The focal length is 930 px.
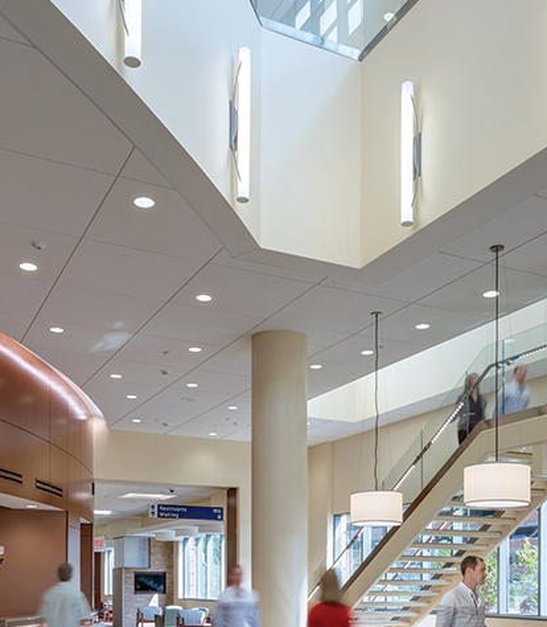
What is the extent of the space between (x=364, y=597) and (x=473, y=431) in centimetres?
394

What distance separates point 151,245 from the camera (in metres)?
9.36

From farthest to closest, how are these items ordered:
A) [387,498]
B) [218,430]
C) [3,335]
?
1. [218,430]
2. [3,335]
3. [387,498]

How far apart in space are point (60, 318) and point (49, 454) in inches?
226

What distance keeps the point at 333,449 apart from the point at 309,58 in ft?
51.8

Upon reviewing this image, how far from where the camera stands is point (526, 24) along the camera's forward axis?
782 cm

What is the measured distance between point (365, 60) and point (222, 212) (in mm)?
3257

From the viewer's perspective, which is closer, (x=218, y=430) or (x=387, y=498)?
(x=387, y=498)

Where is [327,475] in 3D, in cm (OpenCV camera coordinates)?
(144, 432, 2461)

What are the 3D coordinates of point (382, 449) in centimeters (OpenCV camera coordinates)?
(261, 324, 2205)

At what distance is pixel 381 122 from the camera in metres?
10.1

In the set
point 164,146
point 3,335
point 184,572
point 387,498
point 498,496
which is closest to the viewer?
point 164,146

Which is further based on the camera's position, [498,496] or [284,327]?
[284,327]

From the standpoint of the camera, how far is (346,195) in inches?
399

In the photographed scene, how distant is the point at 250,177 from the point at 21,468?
336 inches

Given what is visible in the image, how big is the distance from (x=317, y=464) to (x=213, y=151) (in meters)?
17.9

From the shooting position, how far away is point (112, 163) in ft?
24.6

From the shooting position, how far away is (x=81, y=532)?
23.7 metres

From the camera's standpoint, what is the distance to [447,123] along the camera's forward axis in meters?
8.77

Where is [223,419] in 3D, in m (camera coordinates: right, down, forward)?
(-1.06, 2.31, 20.03)

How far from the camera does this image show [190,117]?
299 inches

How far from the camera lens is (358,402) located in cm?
2155

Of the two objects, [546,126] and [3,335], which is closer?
[546,126]
